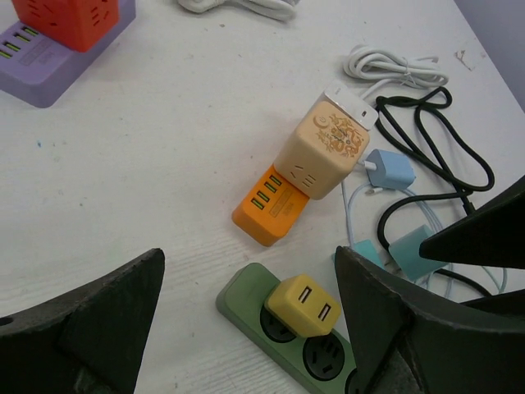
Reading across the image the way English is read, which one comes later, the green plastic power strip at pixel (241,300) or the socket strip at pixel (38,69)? the green plastic power strip
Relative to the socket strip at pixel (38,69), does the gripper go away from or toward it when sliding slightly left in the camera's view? toward
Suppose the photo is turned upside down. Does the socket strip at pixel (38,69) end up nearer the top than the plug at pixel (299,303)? no
